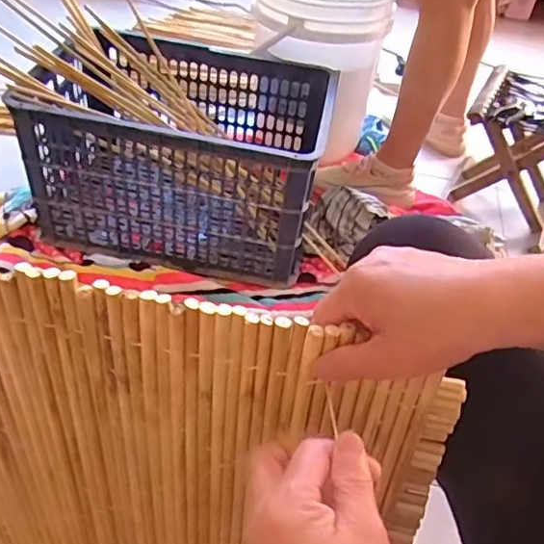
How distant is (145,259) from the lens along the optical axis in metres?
1.039

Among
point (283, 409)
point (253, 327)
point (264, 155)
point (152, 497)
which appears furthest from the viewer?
point (264, 155)

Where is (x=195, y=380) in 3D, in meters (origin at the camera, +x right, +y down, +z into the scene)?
(-0.051, 0.072, 0.389)

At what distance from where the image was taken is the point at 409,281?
310 millimetres

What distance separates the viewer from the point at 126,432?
1.434 feet

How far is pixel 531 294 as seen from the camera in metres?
0.288

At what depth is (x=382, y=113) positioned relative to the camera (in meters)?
1.640

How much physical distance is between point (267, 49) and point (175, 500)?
932mm

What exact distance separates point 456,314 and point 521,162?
1.024 m

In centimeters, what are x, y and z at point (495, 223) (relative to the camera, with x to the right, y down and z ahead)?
(49.6, -10.7, 127.3)

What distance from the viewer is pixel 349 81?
4.160 feet

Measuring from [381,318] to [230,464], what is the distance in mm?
195

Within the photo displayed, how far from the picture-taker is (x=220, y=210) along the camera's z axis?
0.964 meters

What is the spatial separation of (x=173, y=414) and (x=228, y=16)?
1608mm

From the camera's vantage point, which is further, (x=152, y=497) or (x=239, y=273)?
(x=239, y=273)

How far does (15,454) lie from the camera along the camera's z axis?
0.487 meters

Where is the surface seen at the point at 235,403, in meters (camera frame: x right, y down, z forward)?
(-0.025, 0.090, 0.397)

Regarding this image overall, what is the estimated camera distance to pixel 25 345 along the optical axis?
39.6cm

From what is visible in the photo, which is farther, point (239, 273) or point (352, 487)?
point (239, 273)

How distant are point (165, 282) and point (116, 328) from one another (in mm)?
636

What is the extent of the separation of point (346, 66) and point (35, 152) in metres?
0.620

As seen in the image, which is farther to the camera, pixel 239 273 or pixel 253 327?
pixel 239 273

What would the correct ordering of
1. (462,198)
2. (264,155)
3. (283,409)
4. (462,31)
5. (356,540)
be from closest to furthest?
1. (356,540)
2. (283,409)
3. (264,155)
4. (462,31)
5. (462,198)
